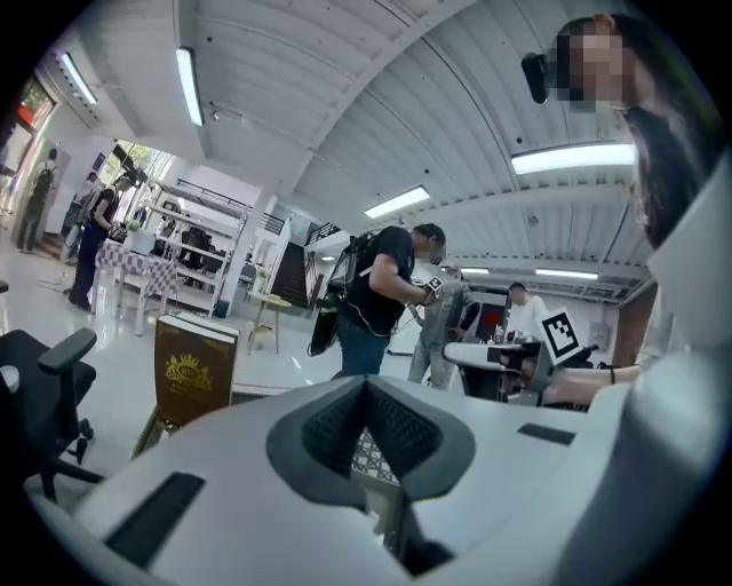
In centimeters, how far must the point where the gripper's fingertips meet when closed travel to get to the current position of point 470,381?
18.9

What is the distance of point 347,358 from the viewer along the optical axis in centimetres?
90.0

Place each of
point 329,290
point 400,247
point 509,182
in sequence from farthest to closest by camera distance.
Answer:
point 509,182, point 329,290, point 400,247

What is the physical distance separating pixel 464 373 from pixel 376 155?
2511 mm

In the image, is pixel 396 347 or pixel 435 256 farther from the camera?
pixel 396 347

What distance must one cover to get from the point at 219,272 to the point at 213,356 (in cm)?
287.3

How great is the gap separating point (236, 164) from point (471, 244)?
5.017 meters

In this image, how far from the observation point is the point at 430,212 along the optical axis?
2630mm

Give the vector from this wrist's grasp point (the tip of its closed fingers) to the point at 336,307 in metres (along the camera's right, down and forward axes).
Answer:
(-0.171, 0.037, 0.874)

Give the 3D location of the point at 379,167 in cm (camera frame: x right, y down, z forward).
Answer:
(19.7, -172.9, 209.6)

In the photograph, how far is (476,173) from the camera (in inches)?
64.01

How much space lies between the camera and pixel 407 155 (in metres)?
1.751

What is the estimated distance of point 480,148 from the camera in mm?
1287

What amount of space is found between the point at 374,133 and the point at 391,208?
1019 millimetres

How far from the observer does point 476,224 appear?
259.2cm

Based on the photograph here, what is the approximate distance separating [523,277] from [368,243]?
4719 mm

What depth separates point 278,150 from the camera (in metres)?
2.037

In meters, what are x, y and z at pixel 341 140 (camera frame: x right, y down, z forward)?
(-0.297, -1.913, 1.753)

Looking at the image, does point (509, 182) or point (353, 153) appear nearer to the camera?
point (509, 182)

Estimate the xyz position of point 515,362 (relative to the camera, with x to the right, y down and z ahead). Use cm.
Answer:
(19.2, 9.0, 17.0)

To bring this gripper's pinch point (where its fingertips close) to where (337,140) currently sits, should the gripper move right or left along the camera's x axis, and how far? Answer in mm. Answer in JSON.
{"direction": "left", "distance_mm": 351}

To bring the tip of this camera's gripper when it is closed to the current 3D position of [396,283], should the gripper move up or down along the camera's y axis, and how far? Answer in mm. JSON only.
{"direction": "up", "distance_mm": 91}

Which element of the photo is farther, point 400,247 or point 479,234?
point 479,234

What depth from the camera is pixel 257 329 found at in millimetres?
1963

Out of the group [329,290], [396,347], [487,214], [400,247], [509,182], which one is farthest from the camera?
[396,347]

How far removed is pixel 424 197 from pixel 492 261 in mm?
2726

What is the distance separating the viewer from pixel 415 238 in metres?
1.041
